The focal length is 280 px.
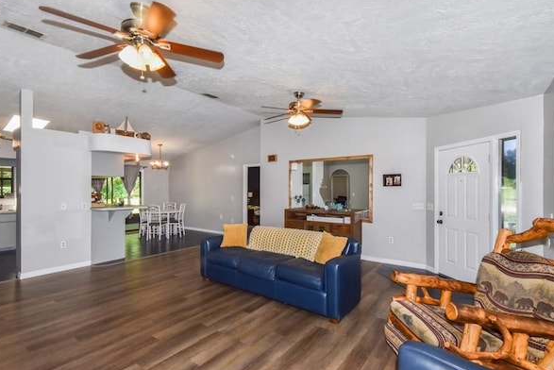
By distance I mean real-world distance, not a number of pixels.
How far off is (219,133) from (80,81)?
12.7 feet

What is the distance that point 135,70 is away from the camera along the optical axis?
4.22 meters

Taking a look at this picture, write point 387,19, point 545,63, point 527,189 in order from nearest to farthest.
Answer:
point 387,19 < point 545,63 < point 527,189

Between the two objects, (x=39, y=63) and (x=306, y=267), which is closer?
(x=306, y=267)

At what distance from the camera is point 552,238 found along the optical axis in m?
2.74

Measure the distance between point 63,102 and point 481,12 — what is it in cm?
593

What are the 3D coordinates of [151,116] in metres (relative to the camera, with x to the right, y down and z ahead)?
(-2.74, -1.49, 5.97)

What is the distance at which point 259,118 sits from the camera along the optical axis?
7093 mm

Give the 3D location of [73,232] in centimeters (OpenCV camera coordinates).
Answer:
(-355, 83, 473)

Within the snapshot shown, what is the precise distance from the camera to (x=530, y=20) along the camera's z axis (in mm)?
1860

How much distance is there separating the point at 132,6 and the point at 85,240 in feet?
13.9

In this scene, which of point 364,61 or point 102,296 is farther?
point 102,296

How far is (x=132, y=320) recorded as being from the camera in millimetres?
2859

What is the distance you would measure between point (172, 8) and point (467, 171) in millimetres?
4283

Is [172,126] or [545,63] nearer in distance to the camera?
[545,63]

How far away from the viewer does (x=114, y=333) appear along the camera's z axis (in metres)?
2.60

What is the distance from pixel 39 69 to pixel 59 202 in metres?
2.07

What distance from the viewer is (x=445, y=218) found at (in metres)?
4.43

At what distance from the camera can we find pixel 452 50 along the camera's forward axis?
7.76ft

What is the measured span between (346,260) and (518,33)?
2.34m

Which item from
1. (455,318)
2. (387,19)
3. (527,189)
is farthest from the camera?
(527,189)

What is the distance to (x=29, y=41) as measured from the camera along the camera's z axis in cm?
342

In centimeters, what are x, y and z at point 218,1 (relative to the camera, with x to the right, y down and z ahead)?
(-44, -138, 208)
